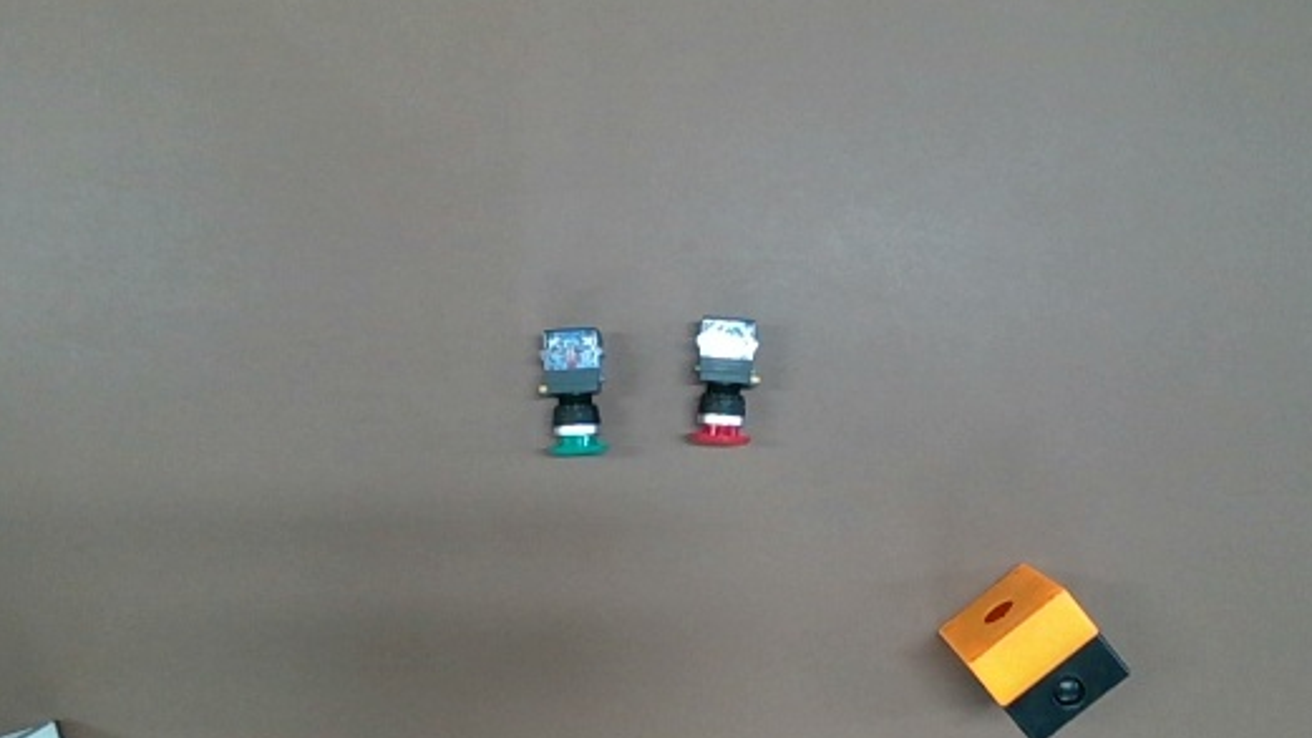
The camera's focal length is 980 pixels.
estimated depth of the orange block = 56.4 centimeters
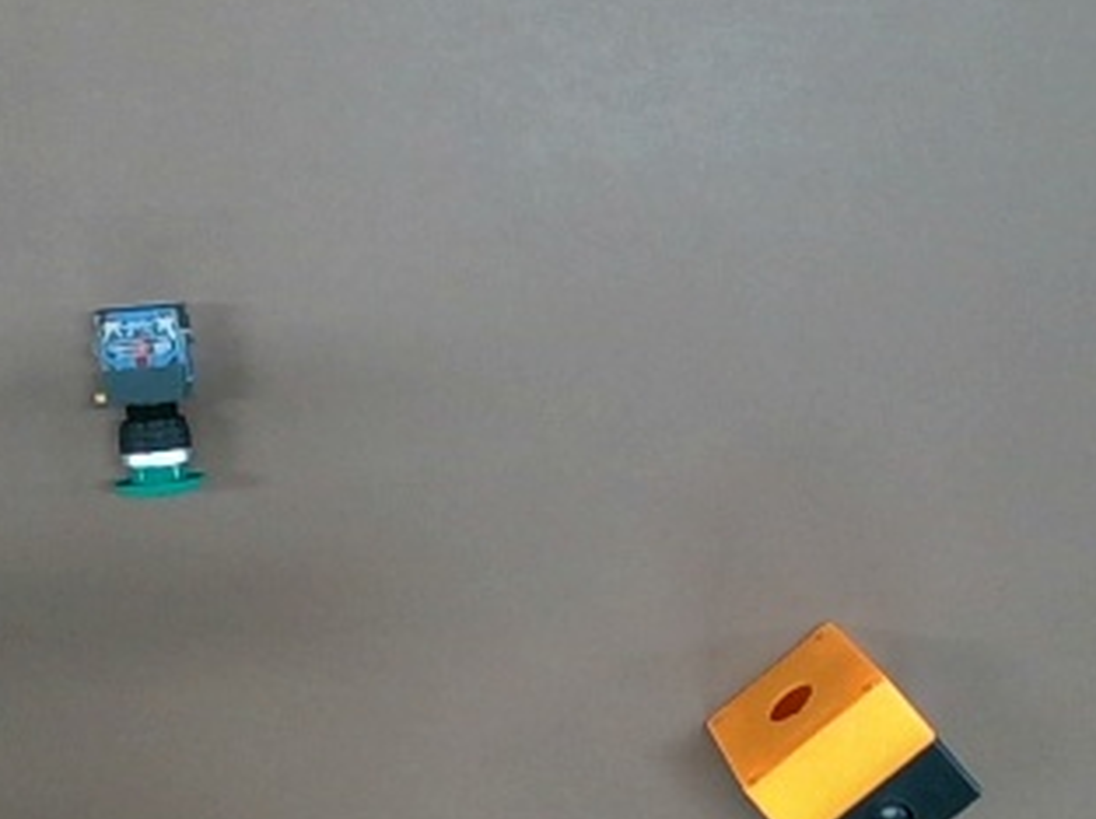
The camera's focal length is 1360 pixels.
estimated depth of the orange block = 53.4 centimeters
